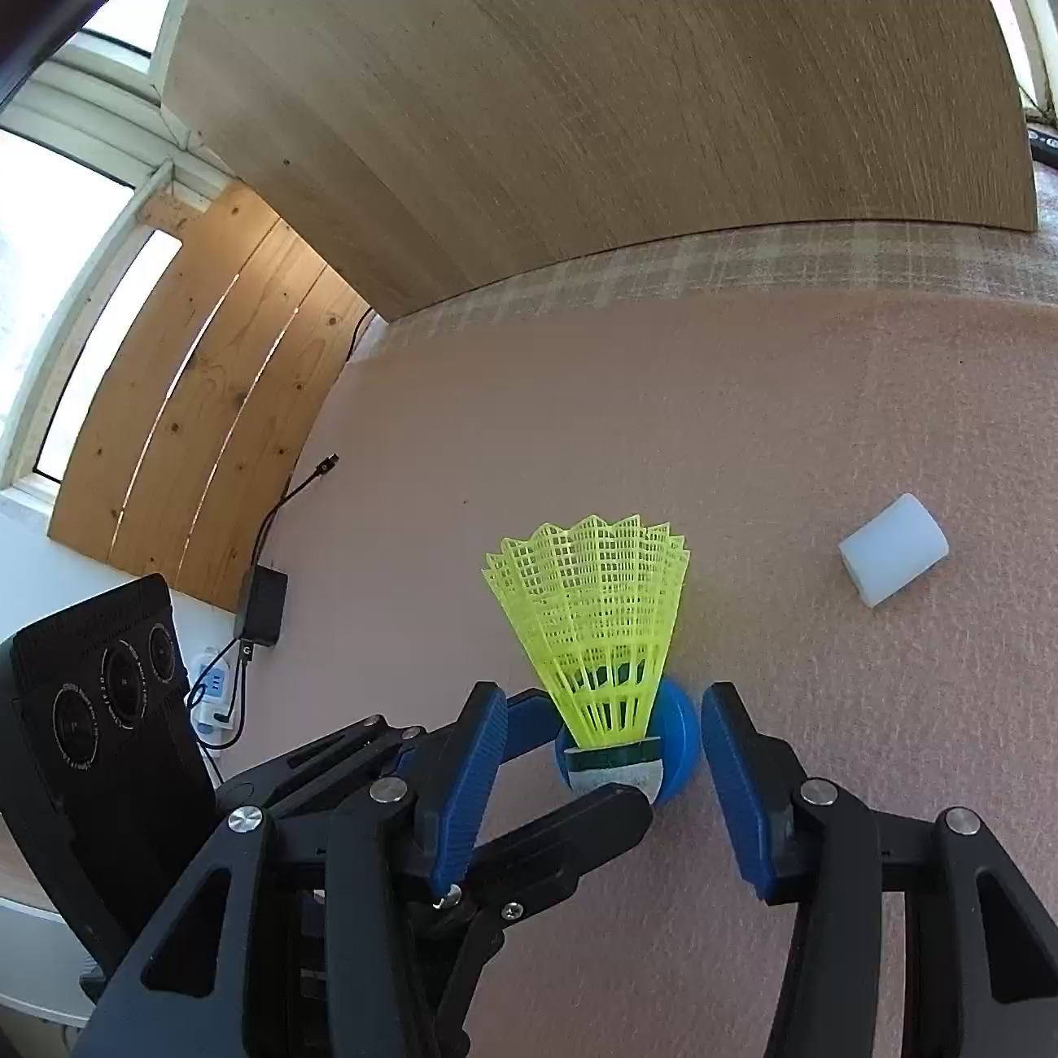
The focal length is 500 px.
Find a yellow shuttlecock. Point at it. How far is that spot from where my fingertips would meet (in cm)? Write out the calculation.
Where the fingertips would meet: pixel (605, 704), depth ≈ 12.9 cm
Yellow shuttlecock: pixel (588, 596), depth ≈ 12.7 cm
Ahead = object depth - fingertip depth = 12.7 - 12.9 = -0.2 cm
Right of the fingertips ≈ -0.5 cm
Down from the fingertips ≈ -2.9 cm
Total distance = √(ahead² + right² + down²) = √((-0.2)² + (-0.5)² + (-2.9)²) = 2.9 cm
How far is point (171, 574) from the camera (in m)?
0.402
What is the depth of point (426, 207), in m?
0.276
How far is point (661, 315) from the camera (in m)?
0.222
